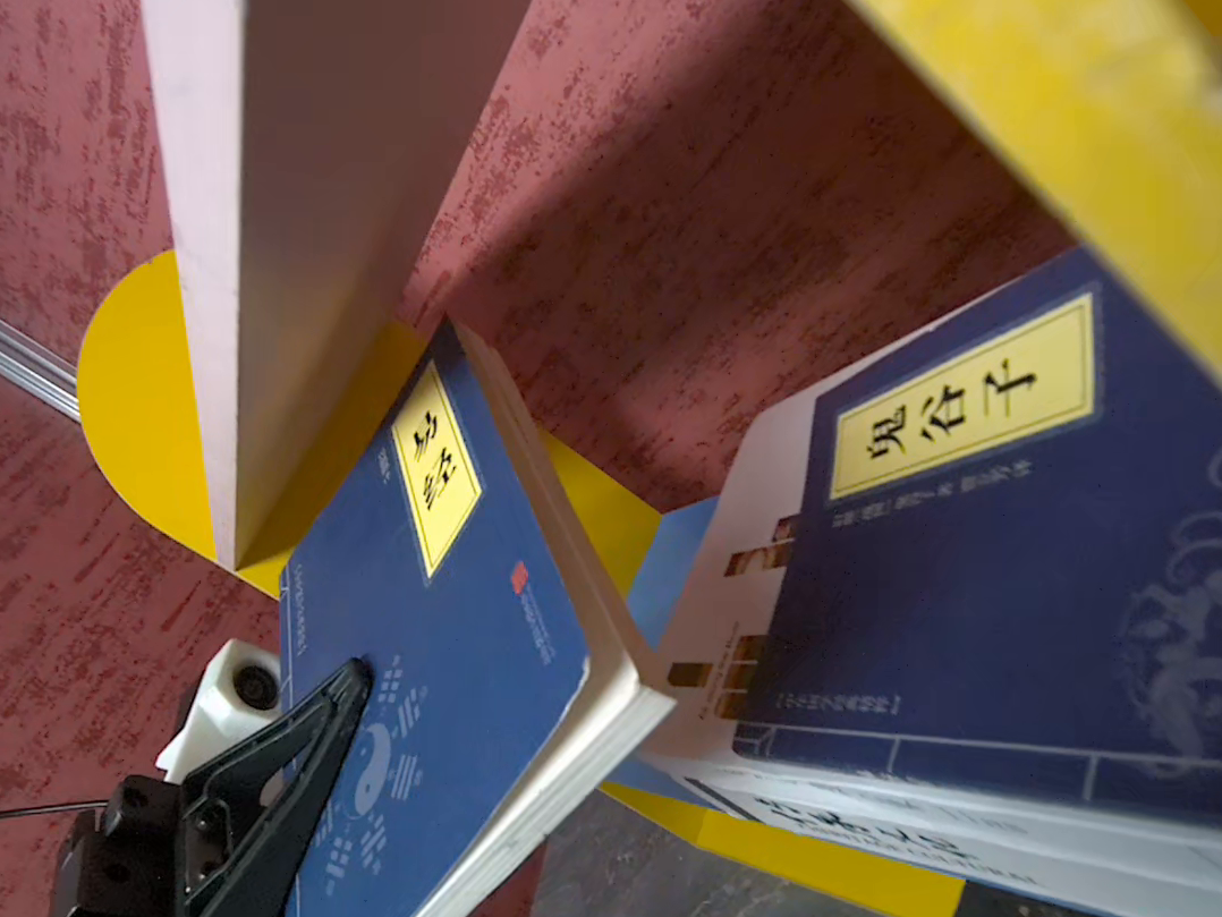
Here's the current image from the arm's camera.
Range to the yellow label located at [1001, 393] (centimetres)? ~20.6 cm.
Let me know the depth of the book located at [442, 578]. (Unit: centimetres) ~21.2 cm.
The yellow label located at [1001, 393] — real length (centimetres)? ~8.7 cm.
